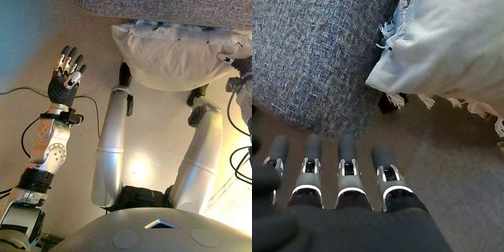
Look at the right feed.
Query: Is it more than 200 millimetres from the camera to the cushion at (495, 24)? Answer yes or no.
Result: yes
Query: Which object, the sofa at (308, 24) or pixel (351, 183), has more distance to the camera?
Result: the sofa at (308, 24)
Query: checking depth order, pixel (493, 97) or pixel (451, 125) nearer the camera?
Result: pixel (493, 97)
